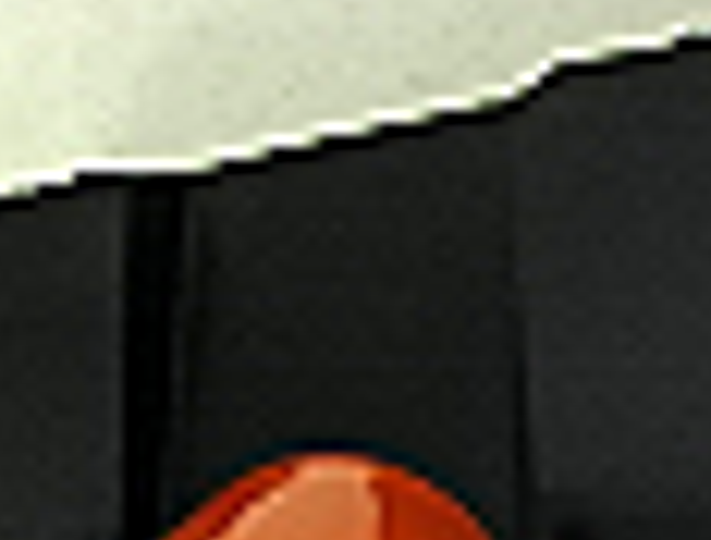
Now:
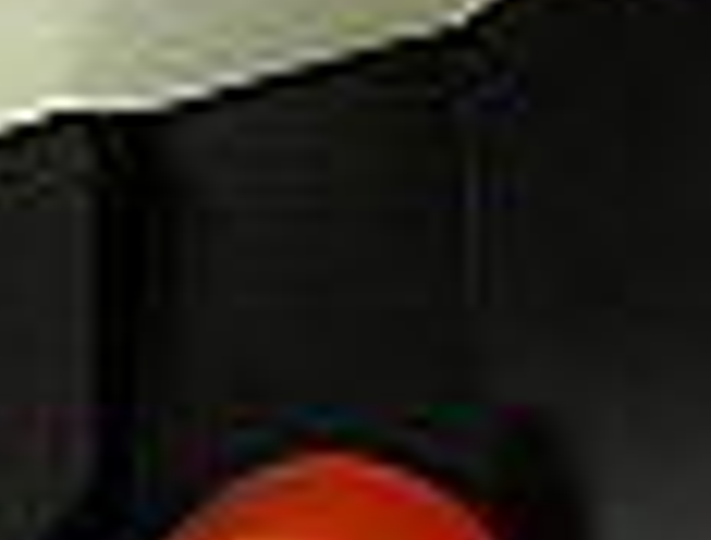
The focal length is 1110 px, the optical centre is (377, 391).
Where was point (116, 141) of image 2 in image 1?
[152, 202]
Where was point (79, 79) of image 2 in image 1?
[111, 143]
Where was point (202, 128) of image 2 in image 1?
[237, 194]
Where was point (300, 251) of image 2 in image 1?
[336, 320]
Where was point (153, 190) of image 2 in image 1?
[188, 252]
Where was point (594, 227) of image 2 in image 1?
[641, 308]
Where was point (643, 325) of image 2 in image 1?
[689, 409]
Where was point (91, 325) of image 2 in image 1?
[123, 386]
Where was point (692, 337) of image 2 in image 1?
out of view
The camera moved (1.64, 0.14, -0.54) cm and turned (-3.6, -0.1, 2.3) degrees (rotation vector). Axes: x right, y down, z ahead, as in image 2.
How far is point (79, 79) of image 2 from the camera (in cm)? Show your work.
Same point in image 1: (111, 143)
Lens distortion: small
Corrected for the turn = (111, 143) rotated by (3.6, 0.1, -2.3) degrees = (98, 80)
Parallax in x = 98 - 79 = 19 px
Pixels from centre = 98 - 377 = -279 px
Depth = (focal length · move right - pixels from centre · move ahead) / parallax = (1110 · 1.64 - (-279) · (-0.54)) / 19 = (1820.4 - 150.66) / 19 = 1669.74 / 19 = 87.9 cm
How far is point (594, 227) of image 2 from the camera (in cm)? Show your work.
Same point in image 1: (641, 308)
Lens distortion: small
Corrected for the turn = (641, 308) rotated by (3.6, 0.1, -2.3) degrees = (640, 227)
Parallax in x = 640 - 594 = 46 px
Pixels from centre = 640 - 377 = 263 px
Depth = (focal length · move right - pixels from centre · move ahead) / parallax = (1110 · 1.64 - 263 · (-0.54)) / 46 = (1820.4 - (-142.02)) / 46 = 1962.42 / 46 = 42.7 cm
